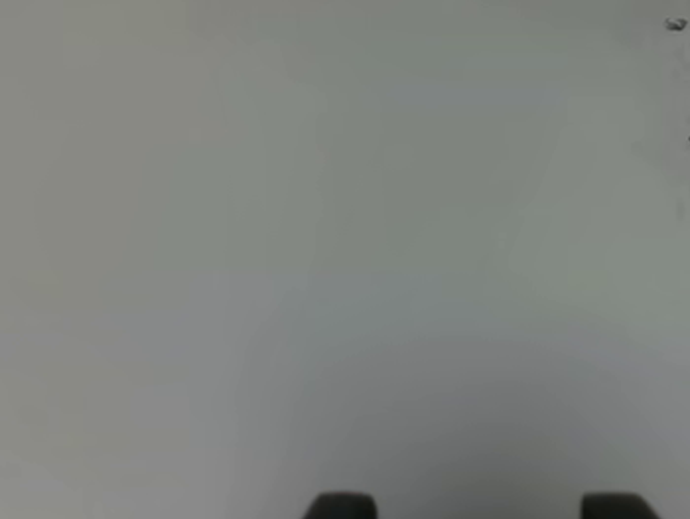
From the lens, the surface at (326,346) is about 16 in away.
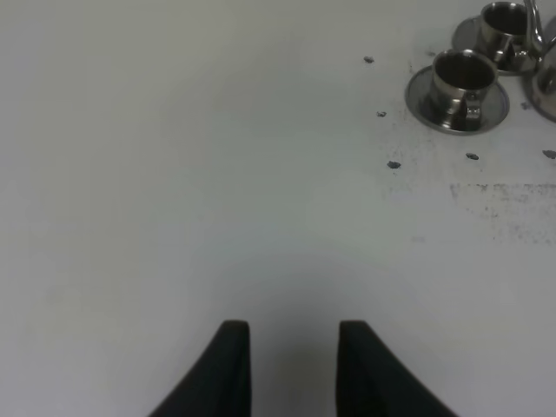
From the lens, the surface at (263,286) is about 16 in away.
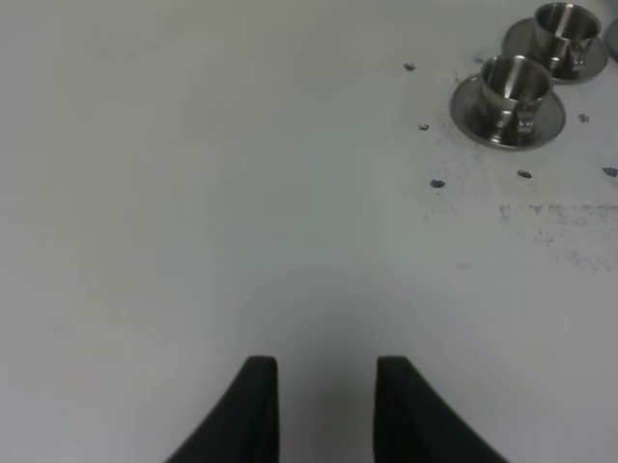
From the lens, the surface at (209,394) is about 14 in away.
